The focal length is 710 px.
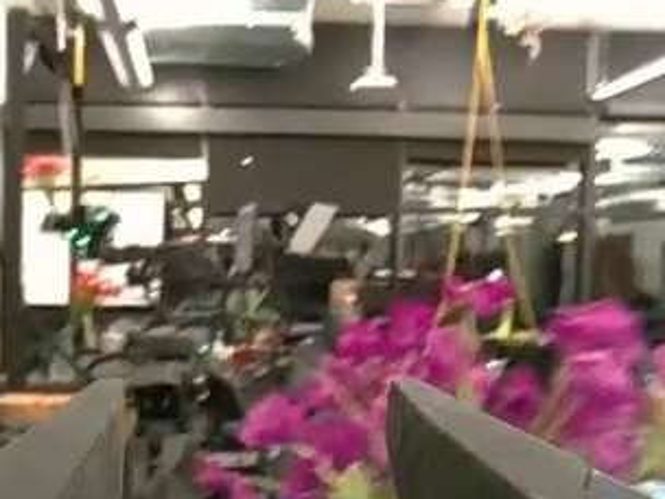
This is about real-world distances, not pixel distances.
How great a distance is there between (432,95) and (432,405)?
4.150m

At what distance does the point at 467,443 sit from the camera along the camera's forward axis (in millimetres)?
87

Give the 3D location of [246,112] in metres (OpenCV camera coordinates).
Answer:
(-0.476, -0.730, 3.841)

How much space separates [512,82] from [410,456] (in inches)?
171.32

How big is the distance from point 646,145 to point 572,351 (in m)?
4.426

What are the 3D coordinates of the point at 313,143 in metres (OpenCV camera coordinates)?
(-0.118, -0.568, 3.916)

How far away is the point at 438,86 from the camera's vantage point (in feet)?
13.569

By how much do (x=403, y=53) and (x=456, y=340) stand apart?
3.926m

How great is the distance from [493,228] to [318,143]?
1092 millimetres

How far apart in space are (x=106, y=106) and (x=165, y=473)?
344.6 centimetres

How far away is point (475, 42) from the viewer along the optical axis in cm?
416.2

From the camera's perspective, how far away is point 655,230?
4.368 meters

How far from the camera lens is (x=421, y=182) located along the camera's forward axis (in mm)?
4087

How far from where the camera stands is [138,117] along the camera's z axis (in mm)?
3726

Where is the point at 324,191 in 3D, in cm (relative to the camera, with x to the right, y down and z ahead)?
(-5.9, -30.8, 390.2)

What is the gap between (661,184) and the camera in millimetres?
4376

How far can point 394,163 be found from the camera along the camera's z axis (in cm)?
399.4

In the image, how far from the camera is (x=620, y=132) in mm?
4347
